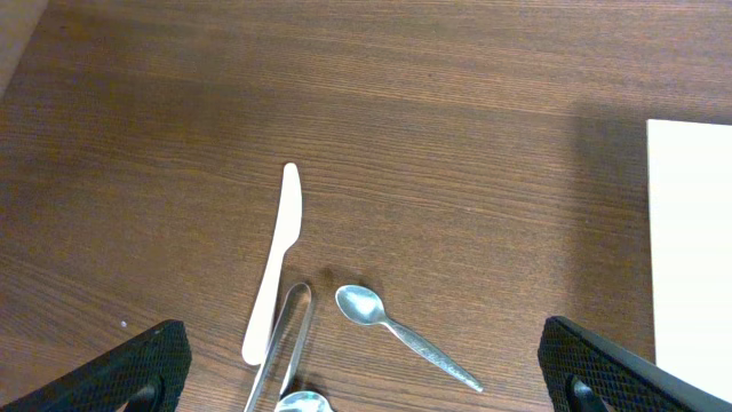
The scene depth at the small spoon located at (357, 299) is 0.306 m.
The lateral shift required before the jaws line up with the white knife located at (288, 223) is 0.071 m to the left.
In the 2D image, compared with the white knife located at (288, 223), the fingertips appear lower.
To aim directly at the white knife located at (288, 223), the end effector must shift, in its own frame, down.
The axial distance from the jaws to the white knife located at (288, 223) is 0.226 m.
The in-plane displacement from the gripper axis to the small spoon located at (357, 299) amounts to 0.008 m to the left and 0.131 m down.
